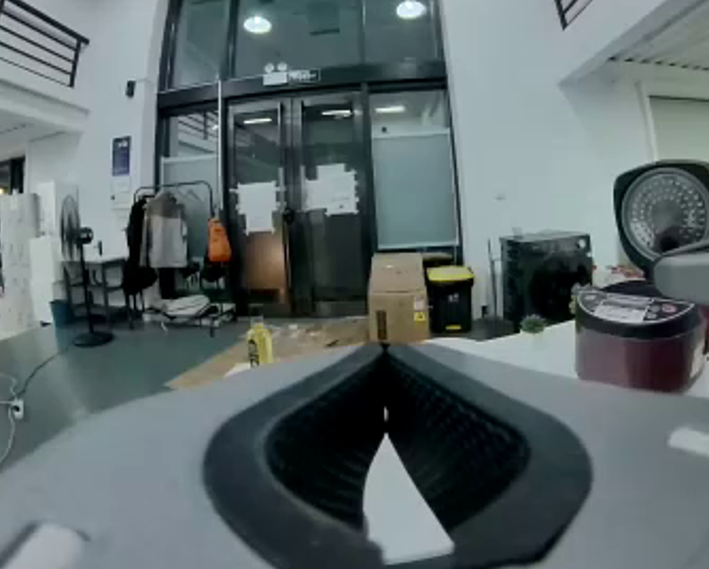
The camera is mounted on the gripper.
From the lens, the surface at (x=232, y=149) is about 3.24 m away.
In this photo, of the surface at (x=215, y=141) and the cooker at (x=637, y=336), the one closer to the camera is the cooker at (x=637, y=336).
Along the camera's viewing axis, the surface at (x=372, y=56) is 2.85 m out.
